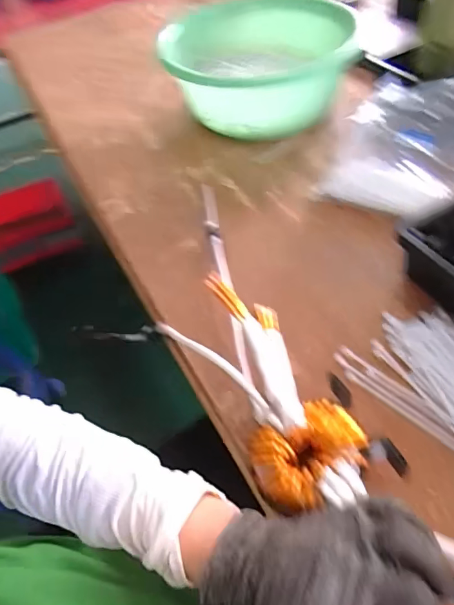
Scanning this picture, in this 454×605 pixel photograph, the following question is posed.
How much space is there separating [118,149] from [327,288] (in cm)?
45.2

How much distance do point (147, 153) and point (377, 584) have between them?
67.2 centimetres

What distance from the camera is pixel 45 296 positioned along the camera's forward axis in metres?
1.618

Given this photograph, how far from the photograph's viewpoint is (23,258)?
1.591 metres

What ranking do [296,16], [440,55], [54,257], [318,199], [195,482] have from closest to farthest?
1. [195,482]
2. [318,199]
3. [440,55]
4. [296,16]
5. [54,257]

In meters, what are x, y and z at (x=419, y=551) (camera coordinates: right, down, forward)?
(0.106, 0.137, 0.242)

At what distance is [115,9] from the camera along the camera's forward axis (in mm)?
1253

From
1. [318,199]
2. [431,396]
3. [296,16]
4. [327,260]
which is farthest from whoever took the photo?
[296,16]

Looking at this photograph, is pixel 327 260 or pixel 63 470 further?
pixel 327 260

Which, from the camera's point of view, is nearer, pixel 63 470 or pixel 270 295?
pixel 63 470

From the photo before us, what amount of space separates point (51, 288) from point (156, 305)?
3.886 feet

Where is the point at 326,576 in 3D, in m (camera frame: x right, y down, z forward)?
(0.054, 0.149, 0.243)

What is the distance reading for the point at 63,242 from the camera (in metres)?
1.665

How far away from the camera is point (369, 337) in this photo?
0.462 metres

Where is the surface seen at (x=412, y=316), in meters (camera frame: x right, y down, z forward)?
(0.193, 0.015, 0.467)

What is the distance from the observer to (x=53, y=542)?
18.45 inches

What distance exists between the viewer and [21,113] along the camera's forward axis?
209.8cm

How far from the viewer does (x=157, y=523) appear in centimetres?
29.9

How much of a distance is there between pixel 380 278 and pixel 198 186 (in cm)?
30.2

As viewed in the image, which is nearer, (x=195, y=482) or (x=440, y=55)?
(x=195, y=482)

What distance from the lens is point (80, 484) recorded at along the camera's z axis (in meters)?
0.323

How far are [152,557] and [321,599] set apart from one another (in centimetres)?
11.5

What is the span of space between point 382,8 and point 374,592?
108.3cm
